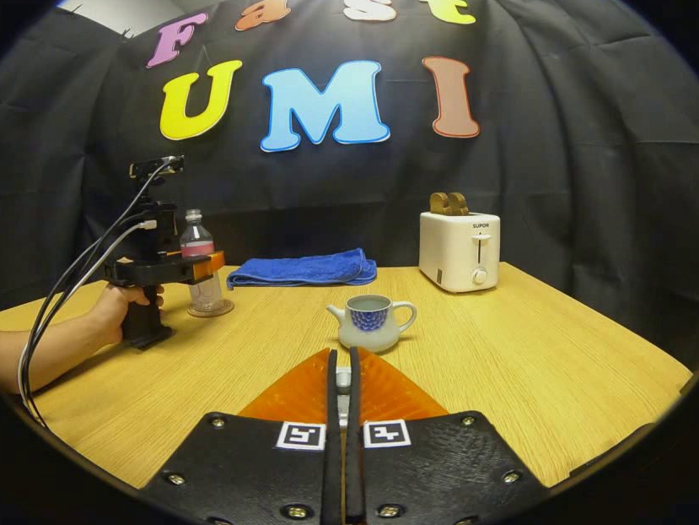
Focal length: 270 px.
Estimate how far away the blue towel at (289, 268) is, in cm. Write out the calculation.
Actual span ≈ 33.9 cm
Edge pixels: (235, 270), (376, 265)
Span in the image = √((376 - 235)² + (270 - 265)²) = 141 px
Depth = focal length · actual span / span in the image = 270 · 33.9 / 141 = 64.9 cm
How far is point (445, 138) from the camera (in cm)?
65.9
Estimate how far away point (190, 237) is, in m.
0.403
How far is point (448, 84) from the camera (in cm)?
63.8
